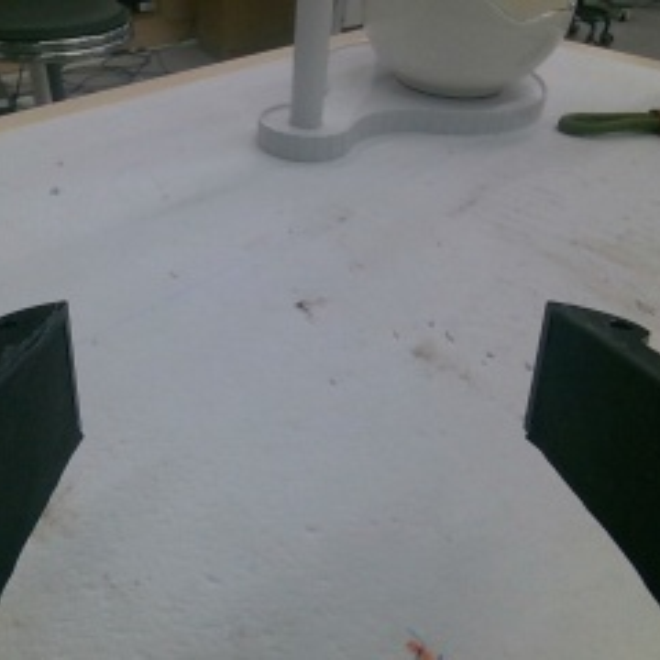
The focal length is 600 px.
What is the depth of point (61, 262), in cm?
26.6
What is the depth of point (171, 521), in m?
0.17
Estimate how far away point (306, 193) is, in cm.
32.3
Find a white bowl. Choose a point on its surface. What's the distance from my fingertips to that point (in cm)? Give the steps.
Where the fingertips would meet: pixel (301, 369), depth ≈ 11.4 cm
White bowl: pixel (457, 48), depth ≈ 36.6 cm
Ahead = object depth − fingertip depth = 36.6 − 11.4 = 25.2 cm
Right of the fingertips ≈ 11.8 cm
Down from the fingertips ≈ -18.2 cm
Straight-line distance = √(ahead² + right² + down²) = √(25.2² + 11.8² + (-18.2)²) = 33.2 cm
